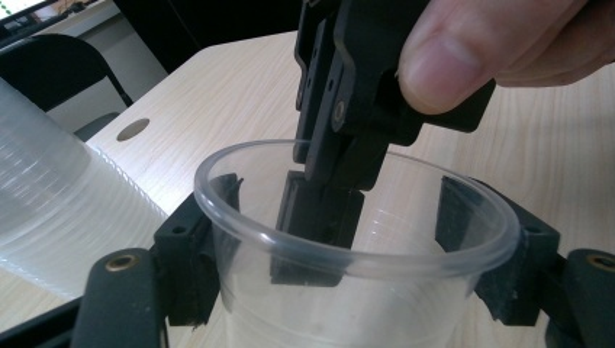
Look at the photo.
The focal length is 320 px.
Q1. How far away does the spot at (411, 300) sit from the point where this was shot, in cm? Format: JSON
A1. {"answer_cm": 6.1}

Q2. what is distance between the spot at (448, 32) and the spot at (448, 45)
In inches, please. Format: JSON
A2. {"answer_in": 0.1}

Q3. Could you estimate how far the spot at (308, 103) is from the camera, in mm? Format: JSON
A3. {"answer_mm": 120}

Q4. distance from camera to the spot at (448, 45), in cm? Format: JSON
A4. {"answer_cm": 6.2}

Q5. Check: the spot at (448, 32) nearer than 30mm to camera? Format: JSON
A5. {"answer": false}

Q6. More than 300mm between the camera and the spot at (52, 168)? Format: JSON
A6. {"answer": false}

